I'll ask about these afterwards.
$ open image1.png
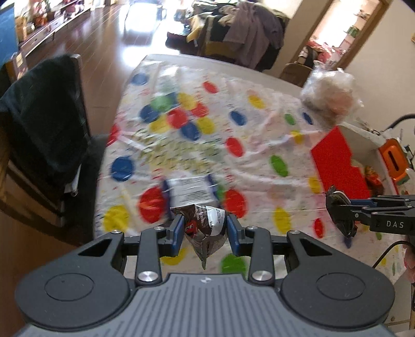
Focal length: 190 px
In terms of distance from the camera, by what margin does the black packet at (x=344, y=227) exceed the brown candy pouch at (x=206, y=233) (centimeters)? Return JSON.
{"estimate_cm": 4.6}

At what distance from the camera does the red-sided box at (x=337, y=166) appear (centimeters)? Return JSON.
{"estimate_cm": 36.0}

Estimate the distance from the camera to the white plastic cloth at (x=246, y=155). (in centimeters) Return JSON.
{"estimate_cm": 36.8}

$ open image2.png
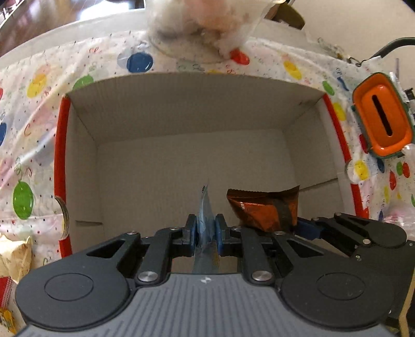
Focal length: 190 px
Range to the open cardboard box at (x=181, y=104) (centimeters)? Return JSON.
{"estimate_cm": 18.6}

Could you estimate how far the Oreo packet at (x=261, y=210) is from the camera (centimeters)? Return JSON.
{"estimate_cm": 16.7}

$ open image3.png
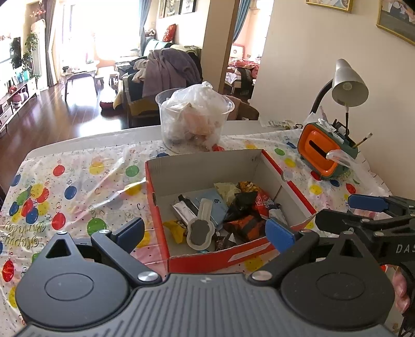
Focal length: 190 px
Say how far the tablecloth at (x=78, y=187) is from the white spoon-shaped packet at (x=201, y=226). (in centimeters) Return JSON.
{"estimate_cm": 33.1}

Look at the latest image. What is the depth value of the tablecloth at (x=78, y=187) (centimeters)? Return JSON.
{"estimate_cm": 42.3}

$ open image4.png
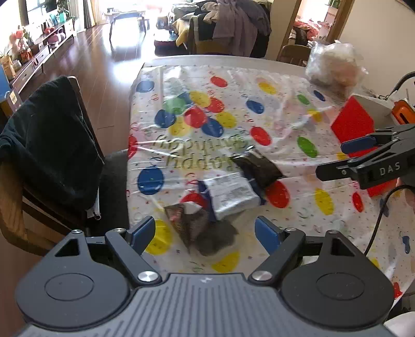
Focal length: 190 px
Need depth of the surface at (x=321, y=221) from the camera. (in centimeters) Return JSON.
{"estimate_cm": 26.2}

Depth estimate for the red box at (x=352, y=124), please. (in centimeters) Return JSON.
{"estimate_cm": 33.5}

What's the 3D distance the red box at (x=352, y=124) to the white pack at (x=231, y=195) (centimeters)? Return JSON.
{"estimate_cm": 34.2}

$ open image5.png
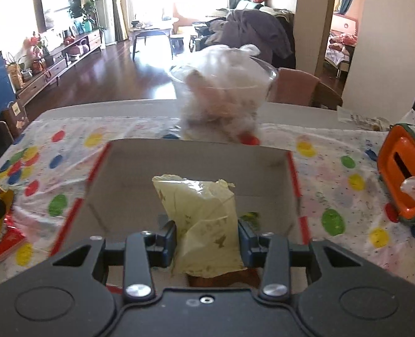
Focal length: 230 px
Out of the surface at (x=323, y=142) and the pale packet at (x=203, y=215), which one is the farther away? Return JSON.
{"estimate": "surface at (x=323, y=142)"}

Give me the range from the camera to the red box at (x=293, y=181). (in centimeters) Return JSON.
{"estimate_cm": 28.7}

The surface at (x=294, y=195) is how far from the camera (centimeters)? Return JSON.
{"estimate_cm": 27.5}

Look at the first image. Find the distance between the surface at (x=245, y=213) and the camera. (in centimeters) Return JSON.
{"estimate_cm": 30.3}

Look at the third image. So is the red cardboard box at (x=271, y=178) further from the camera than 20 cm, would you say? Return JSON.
{"estimate": true}

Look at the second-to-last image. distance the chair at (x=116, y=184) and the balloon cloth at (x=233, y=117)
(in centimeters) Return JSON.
{"estimate_cm": 43.1}

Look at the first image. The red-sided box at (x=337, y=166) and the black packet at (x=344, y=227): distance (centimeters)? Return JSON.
{"estimate_cm": 23.0}

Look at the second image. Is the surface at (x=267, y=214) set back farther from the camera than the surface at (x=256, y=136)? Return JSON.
{"estimate": false}

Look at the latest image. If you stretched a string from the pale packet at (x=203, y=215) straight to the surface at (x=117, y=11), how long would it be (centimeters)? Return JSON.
{"estimate_cm": 511.1}

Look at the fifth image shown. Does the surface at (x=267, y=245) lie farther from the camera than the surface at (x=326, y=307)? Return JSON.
{"estimate": true}

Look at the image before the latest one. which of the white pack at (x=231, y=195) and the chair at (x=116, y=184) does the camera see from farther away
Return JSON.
{"estimate": "chair"}

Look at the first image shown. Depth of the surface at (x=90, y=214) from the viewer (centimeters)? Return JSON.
{"estimate_cm": 50.9}

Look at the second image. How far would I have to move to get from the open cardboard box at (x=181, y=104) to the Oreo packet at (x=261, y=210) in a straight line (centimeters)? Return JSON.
{"estimate_cm": 12.9}

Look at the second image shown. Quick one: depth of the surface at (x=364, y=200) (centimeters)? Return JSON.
{"estimate_cm": 29.1}

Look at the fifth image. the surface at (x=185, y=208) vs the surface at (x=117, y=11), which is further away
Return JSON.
{"estimate": "surface at (x=117, y=11)"}

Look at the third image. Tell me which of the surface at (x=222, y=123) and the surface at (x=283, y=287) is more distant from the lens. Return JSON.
{"estimate": "surface at (x=222, y=123)"}

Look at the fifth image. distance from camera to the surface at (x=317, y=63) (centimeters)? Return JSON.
{"estimate_cm": 189.7}

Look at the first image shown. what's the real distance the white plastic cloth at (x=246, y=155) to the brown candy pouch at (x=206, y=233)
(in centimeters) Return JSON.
{"estimate_cm": 25.4}

